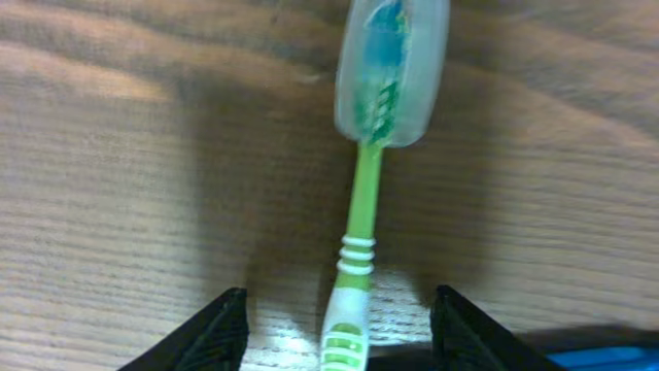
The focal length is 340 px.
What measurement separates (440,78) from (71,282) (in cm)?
12.2

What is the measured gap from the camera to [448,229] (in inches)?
3.70

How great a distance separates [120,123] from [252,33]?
0.043 metres

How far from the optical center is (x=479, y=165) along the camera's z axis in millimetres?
90

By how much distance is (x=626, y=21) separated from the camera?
83 millimetres

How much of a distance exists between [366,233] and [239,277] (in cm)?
4.0

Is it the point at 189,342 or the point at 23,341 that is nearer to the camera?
the point at 189,342

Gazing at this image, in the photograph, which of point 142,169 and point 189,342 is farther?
point 142,169

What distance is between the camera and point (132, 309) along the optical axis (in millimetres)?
102

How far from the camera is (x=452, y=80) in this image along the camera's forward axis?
86 mm

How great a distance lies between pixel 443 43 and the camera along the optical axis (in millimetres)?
83

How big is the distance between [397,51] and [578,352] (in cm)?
10.1

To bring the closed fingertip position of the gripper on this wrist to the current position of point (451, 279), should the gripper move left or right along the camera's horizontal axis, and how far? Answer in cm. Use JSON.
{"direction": "right", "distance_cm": 3.6}

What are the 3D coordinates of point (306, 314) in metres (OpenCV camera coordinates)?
(-0.008, 0.039, 0.100)

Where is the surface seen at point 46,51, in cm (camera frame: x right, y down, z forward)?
(-7.5, -3.6, 8.7)

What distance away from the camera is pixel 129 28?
0.280ft

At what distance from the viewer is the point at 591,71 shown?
85 millimetres

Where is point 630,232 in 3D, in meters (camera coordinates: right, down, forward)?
(0.084, 0.013, 0.093)

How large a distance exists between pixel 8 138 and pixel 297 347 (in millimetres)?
102

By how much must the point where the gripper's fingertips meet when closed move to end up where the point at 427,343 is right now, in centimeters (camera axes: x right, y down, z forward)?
(3.0, 1.4, 0.5)

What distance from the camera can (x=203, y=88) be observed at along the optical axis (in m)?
0.088

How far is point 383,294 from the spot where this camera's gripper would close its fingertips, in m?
0.017

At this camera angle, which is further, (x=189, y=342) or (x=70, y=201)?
(x=70, y=201)
